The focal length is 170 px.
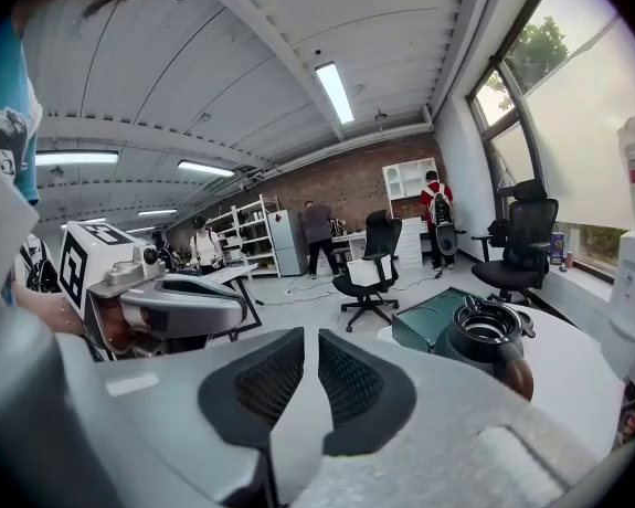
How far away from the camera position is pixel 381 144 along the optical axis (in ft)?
9.430

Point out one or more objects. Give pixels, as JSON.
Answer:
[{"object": "pot", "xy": [489, 335]}]

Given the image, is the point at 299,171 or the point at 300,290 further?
the point at 299,171

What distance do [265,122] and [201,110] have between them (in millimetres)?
995

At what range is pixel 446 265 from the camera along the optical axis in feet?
7.539

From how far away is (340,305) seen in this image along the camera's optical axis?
6.846 feet

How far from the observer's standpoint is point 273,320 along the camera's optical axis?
2024 mm

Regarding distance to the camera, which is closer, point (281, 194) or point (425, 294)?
point (425, 294)

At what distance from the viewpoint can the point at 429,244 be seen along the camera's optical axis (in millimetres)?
2810

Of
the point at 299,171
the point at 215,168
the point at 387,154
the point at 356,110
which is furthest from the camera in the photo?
the point at 299,171

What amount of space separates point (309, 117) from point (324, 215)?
5.692 feet

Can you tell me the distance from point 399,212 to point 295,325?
2.760 metres

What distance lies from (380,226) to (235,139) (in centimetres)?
278.5

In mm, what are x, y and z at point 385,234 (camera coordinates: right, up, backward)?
(685, 190, -1602)

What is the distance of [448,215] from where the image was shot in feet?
6.672

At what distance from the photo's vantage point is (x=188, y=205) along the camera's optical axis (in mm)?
4718

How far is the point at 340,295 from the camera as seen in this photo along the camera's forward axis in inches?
92.52

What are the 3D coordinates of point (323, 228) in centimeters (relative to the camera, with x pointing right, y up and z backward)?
(10.4, 48.5, -308.9)
